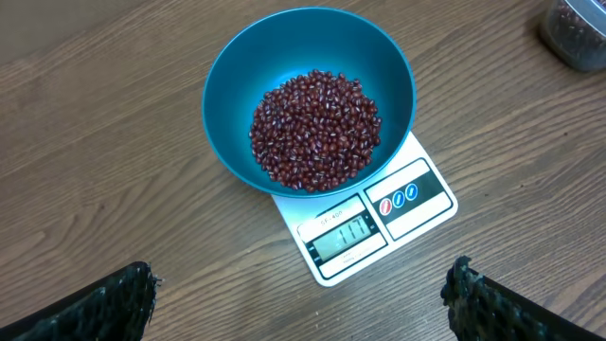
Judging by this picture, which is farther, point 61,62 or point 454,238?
point 61,62

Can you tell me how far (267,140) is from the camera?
0.291 metres

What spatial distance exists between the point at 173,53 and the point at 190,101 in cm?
8.0

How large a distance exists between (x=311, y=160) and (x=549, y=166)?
24.3 cm

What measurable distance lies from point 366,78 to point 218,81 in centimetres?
13.8

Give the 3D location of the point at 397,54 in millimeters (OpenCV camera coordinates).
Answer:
(75, -94, 246)

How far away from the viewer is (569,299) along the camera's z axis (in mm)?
270

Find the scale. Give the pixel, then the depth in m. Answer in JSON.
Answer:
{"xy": [418, 203], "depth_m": 0.291}

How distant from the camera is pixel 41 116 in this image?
1.264 feet

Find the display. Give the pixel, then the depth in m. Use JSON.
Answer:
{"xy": [342, 237], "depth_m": 0.288}

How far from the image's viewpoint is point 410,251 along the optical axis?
0.294 metres

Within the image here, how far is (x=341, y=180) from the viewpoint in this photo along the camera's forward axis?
270 mm

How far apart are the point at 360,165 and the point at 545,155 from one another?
20.1cm

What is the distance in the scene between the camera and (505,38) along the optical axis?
357 millimetres

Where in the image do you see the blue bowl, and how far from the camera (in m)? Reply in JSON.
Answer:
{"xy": [227, 85], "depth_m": 0.273}

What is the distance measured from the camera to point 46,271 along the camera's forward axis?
1.056ft

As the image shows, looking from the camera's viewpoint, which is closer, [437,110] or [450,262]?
[450,262]

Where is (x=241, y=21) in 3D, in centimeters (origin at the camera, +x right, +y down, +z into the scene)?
(-8.2, -19.7, 40.2)

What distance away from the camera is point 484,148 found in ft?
1.045

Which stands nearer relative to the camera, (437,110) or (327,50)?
(327,50)
